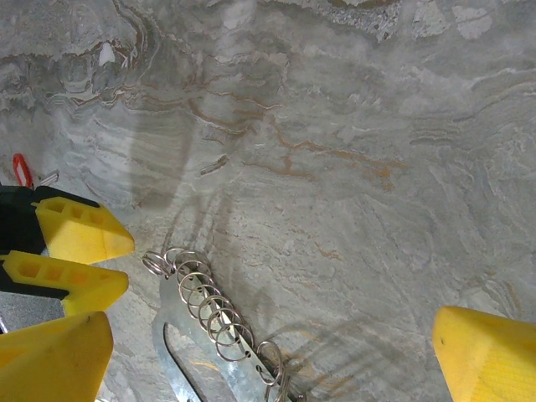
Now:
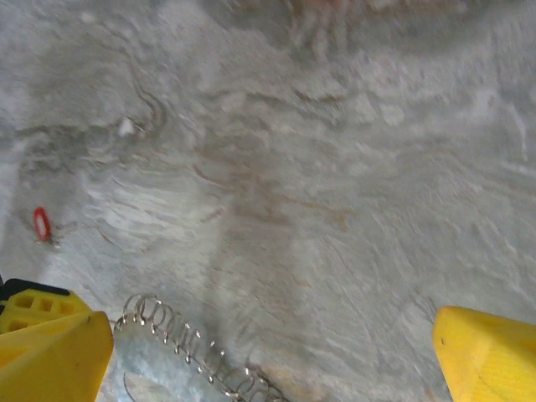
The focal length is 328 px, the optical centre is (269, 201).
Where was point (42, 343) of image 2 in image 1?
on the gripper
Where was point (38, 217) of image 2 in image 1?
[18, 165]
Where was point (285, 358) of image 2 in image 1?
[304, 341]
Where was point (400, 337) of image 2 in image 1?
hidden
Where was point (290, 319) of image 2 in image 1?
[311, 297]
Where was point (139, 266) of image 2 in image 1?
[130, 225]
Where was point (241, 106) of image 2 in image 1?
[249, 20]
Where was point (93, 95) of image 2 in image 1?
[64, 14]
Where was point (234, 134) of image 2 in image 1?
[240, 59]
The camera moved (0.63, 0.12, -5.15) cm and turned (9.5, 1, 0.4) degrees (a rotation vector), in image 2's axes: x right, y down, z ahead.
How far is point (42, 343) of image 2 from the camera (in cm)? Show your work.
Match in image 1: it moves with the camera, so can't triangulate
Estimated depth ≈ 7.2 cm
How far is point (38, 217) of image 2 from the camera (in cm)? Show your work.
Match in image 1: (18, 165)
Lens distortion: small
With the camera's turn undone = (18, 165) rotated by (-9.5, -1, -0.4) degrees = (10, 221)
Disparity in x = 10 - 38 = -28 px
Pixels from centre = 10 - 269 = -259 px
Depth = (focal length * move right - pixels from centre * move ahead) / disparity = (328 * 0.63 - (-259) * (-5.15)) / (-28) = (206.64 - 1333.85) / (-28) = -1127.21 / (-28) = 40.3 cm
